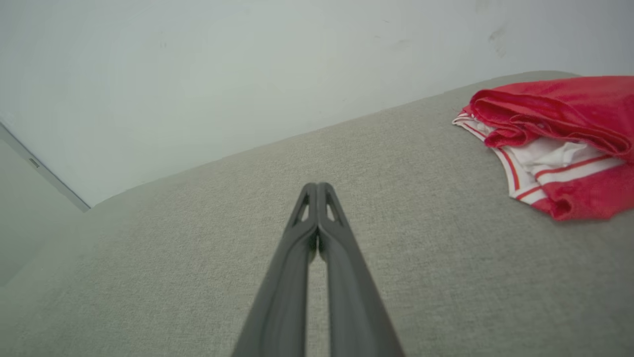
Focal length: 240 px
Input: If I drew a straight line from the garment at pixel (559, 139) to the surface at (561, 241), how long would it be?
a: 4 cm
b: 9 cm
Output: b
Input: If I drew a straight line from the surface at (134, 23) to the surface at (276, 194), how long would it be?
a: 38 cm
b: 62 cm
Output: b
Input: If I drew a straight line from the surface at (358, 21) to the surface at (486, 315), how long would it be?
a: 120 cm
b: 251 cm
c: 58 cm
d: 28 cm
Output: c
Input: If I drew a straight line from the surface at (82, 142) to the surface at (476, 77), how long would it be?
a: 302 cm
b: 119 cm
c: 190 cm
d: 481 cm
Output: b
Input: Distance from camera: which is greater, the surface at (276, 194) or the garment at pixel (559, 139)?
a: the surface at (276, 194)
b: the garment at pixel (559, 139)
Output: a
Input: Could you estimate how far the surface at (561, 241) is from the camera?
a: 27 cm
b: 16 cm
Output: b
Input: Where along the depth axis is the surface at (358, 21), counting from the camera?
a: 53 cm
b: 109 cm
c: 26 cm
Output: a
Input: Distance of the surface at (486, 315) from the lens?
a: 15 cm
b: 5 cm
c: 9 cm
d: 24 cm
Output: a
